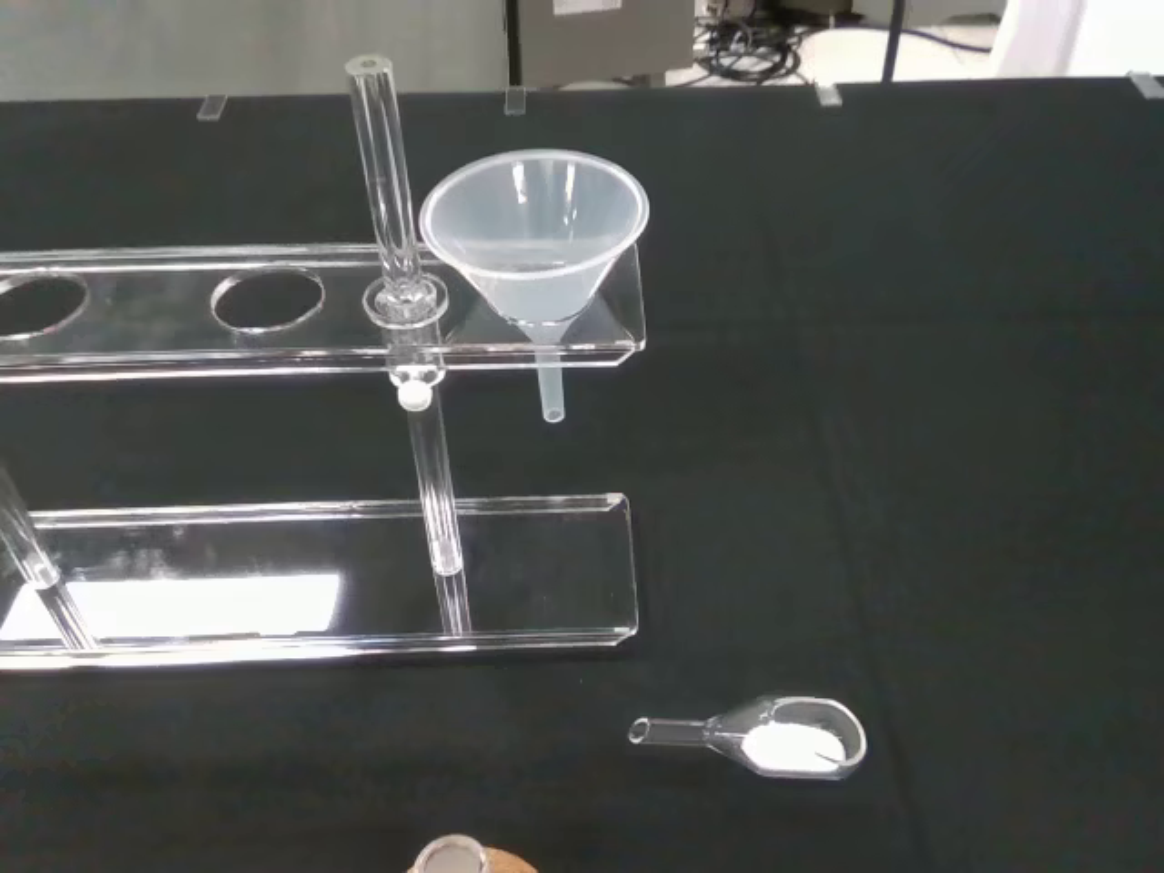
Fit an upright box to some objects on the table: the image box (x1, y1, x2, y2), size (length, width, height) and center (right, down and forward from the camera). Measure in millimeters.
clear glass scoop: [629, 695, 868, 780], [104, 31, 15], [76, 139, 512] mm

